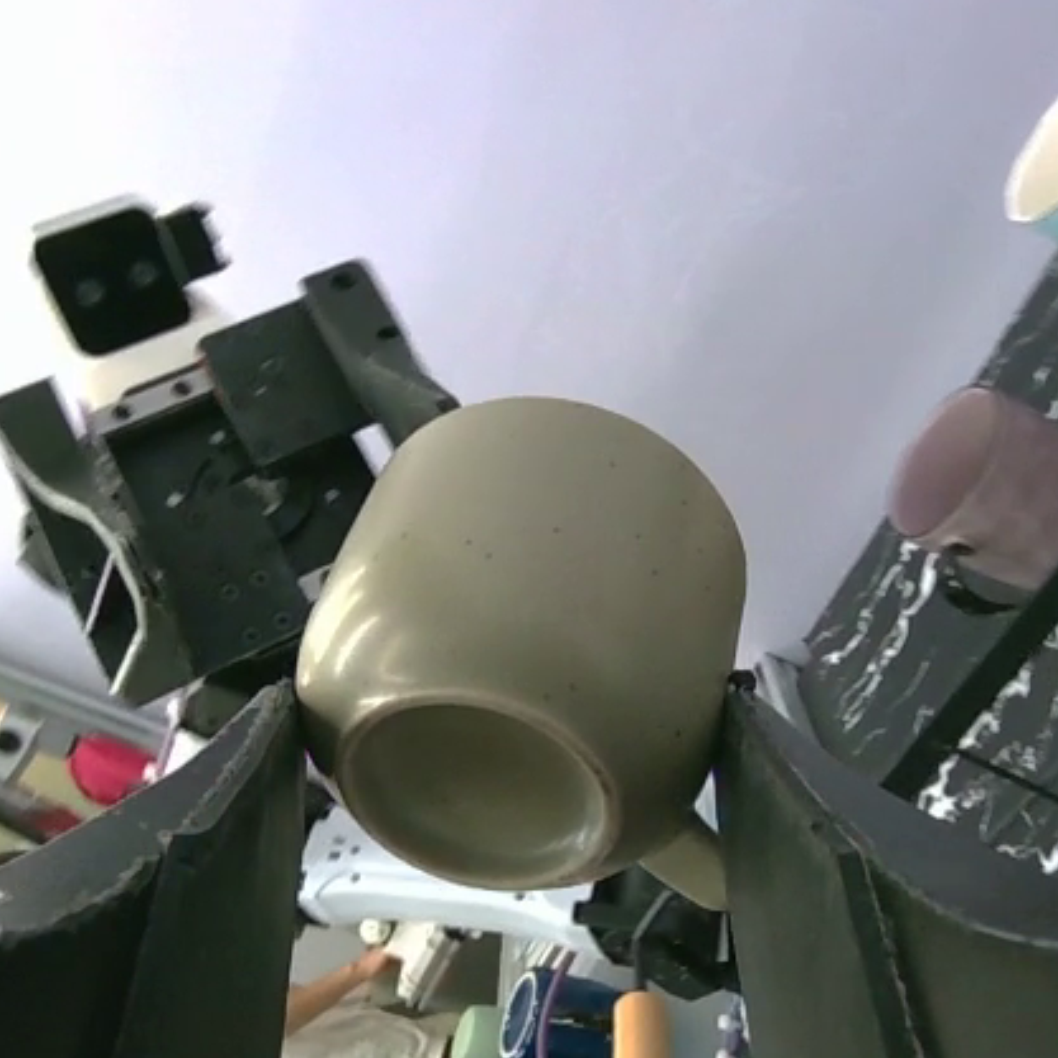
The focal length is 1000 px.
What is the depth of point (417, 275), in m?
0.728
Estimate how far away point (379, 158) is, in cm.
69.4
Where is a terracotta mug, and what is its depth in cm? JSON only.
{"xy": [998, 488], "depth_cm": 48.4}
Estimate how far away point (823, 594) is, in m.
0.818
